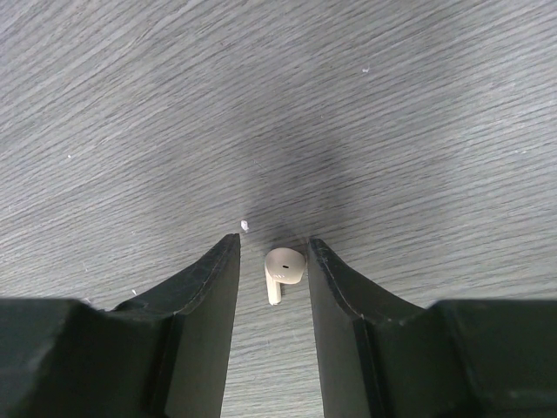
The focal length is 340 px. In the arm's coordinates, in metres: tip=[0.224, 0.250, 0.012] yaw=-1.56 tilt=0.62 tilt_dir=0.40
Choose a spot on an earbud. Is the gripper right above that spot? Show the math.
Earbud: pixel (285, 263)
Spot straight below the gripper: (277, 244)
Offset right in the image ≈ 0.005 m
Offset up in the image ≈ -0.007 m
Image right, in the arm's axes = (cos(yaw), sin(yaw)) = (cos(-1.56), sin(-1.56)) = (0.011, -1.000)
Image up, in the arm's axes = (-sin(yaw), cos(yaw)) = (1.000, 0.011)
Move = offset right × image right + offset up × image up = 0.005 × (0.011, -1.000) + (-0.007) × (1.000, 0.011) = (-0.007, -0.005) m
Goal = tip + move = (0.224, 0.250) + (-0.007, -0.005) = (0.217, 0.245) m
Length of the move = √((-0.007)² + (-0.005)²) = 0.009 m
Lined up (within 0.02 m)? 0.009 < 0.02, so yes
